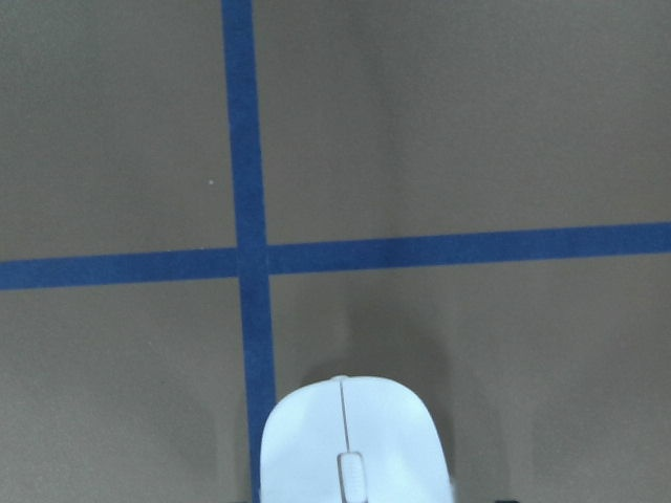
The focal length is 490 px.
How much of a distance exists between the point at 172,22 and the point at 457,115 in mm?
98

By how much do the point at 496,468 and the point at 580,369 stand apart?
4.3 cm

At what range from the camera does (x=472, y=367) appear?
0.530 ft

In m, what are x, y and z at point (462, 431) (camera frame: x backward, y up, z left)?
(-0.162, -0.059, -0.042)

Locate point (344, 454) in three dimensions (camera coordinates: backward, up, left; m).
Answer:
(-0.142, -0.059, -0.003)

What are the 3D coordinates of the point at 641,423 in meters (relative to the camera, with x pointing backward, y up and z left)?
(-0.161, -0.057, -0.101)

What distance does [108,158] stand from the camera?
0.533 feet

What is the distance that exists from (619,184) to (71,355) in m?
0.191

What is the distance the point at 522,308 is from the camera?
160 millimetres

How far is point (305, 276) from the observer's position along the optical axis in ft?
0.532

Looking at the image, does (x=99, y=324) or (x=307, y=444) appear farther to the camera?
(x=99, y=324)

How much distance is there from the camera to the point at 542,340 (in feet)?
0.527

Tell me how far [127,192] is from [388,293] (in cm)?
9.4

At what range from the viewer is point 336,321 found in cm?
16.2

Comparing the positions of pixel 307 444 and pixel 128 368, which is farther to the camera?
pixel 128 368

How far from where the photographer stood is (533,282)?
0.525ft

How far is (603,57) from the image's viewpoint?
15.6 centimetres

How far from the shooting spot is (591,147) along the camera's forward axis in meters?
0.158

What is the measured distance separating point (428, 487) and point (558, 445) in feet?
0.171

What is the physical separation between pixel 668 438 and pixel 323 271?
5.01 inches

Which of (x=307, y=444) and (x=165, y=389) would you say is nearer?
(x=307, y=444)
